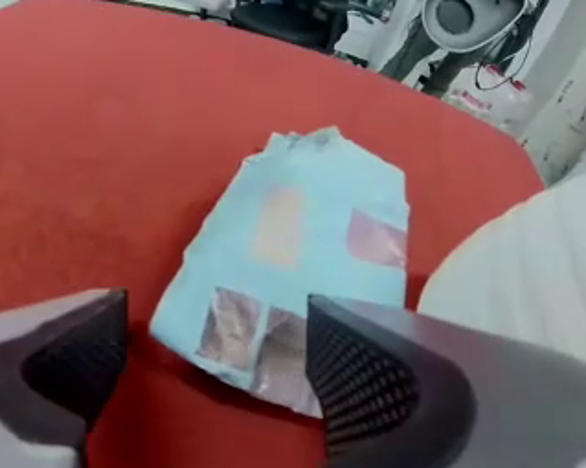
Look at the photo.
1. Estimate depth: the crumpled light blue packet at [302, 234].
Roughly 0.140 meters
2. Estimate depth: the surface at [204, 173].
Roughly 0.153 meters
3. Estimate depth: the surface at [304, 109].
Roughly 0.215 meters
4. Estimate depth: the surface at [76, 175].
Roughly 0.122 meters
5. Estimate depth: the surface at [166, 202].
Roughly 0.136 meters
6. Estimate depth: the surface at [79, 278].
Roughly 0.102 meters
